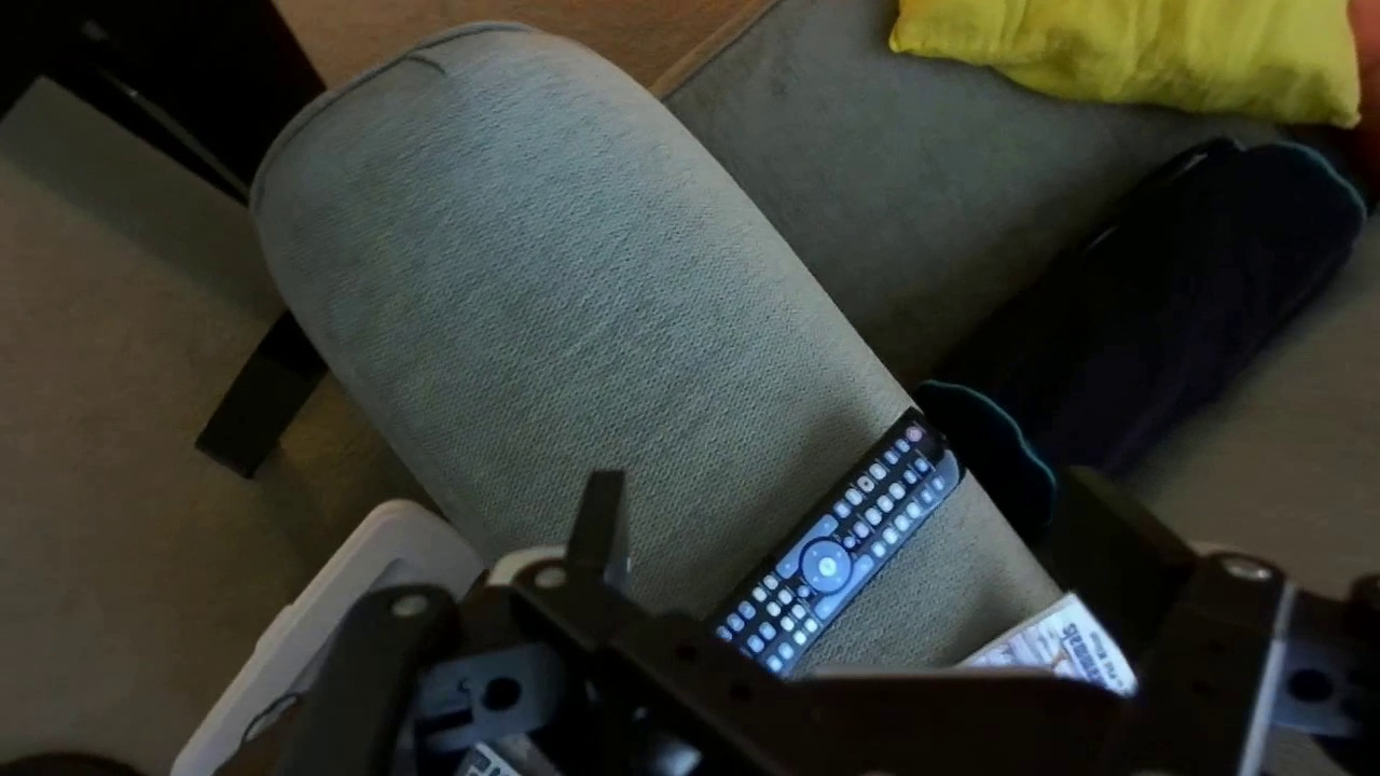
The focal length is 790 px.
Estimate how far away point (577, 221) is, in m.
0.436
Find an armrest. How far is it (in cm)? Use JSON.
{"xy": [570, 292], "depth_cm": 42.7}
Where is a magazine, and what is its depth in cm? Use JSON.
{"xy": [1062, 646], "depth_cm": 42.5}
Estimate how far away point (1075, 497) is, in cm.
15.0
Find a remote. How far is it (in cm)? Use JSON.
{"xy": [828, 566], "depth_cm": 39.9}
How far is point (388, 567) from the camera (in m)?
0.904
